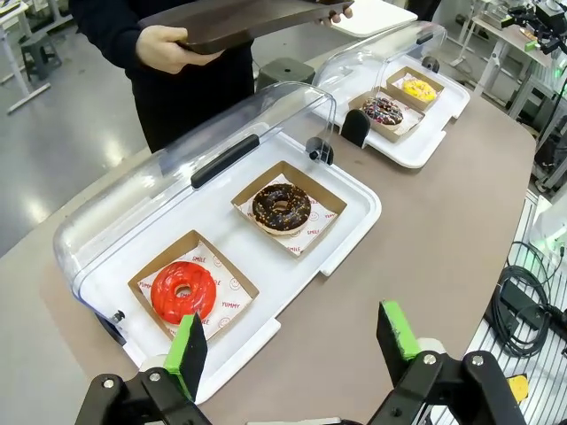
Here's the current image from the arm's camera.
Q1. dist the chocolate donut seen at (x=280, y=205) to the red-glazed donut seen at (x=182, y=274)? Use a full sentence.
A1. The red-glazed donut seen at (x=182, y=274) lies at a distance from the chocolate donut seen at (x=280, y=205) of about 185 millimeters.

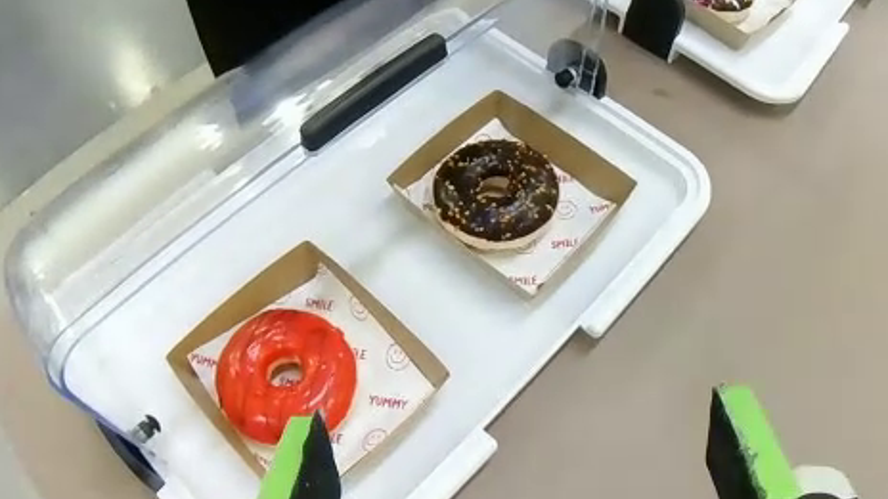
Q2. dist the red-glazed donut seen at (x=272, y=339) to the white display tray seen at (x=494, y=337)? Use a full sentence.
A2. The white display tray seen at (x=494, y=337) lies at a distance from the red-glazed donut seen at (x=272, y=339) of about 149 millimeters.

